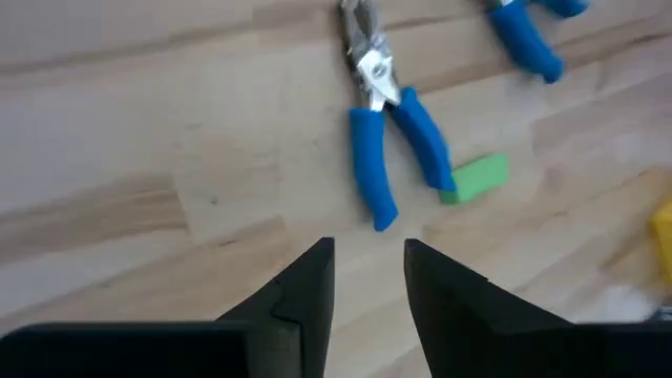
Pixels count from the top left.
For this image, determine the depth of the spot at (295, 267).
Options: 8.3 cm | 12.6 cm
8.3 cm
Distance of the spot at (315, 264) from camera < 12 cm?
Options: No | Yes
Yes
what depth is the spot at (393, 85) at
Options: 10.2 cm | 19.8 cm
19.8 cm
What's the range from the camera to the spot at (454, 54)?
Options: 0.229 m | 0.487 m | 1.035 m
0.229 m
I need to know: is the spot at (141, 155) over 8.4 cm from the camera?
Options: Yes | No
Yes
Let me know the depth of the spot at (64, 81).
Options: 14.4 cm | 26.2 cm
14.4 cm
